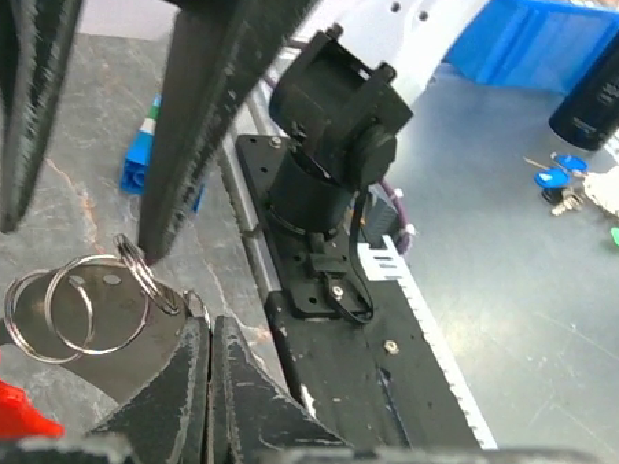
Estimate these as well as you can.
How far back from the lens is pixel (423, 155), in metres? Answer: 0.639 m.
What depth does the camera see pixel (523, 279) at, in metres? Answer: 0.550 m.
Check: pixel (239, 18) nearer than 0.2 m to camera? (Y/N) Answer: Y.
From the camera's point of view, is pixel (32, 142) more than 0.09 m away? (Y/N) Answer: Y.
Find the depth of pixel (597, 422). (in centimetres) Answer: 46.2 cm.
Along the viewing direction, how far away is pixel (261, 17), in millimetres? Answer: 122 mm.
